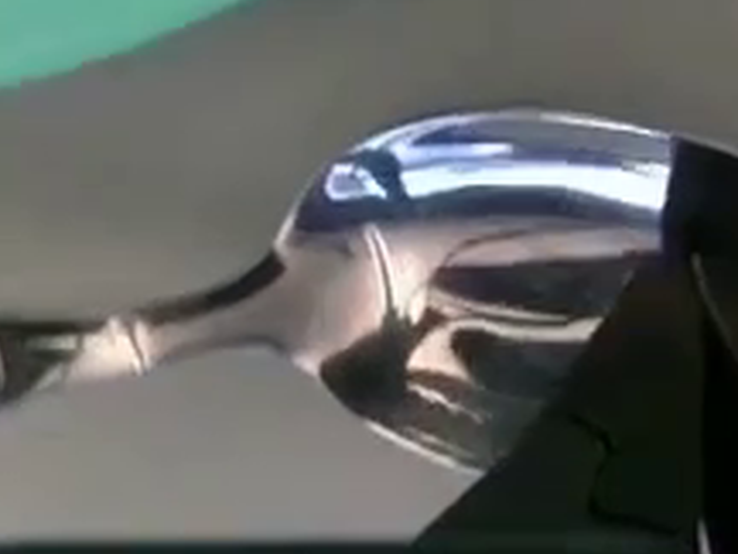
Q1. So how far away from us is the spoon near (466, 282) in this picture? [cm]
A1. 11.8 centimetres.

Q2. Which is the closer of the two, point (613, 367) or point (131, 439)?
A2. Point (613, 367).

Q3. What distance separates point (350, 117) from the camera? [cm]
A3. 11.8 centimetres.

